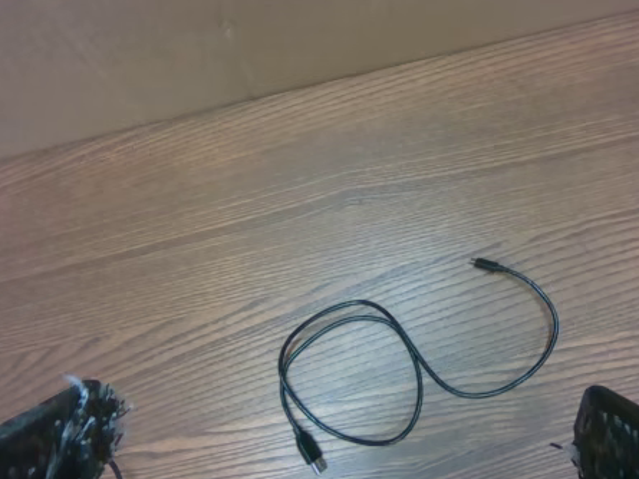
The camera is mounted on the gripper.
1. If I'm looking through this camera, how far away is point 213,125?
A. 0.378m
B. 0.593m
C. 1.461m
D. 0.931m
B
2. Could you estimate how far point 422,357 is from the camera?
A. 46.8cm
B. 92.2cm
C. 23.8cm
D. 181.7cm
A
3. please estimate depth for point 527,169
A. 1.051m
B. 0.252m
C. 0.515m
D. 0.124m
C
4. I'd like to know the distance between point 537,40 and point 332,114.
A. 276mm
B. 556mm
A
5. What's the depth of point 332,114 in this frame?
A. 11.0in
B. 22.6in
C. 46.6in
B
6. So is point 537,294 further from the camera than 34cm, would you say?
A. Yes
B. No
A
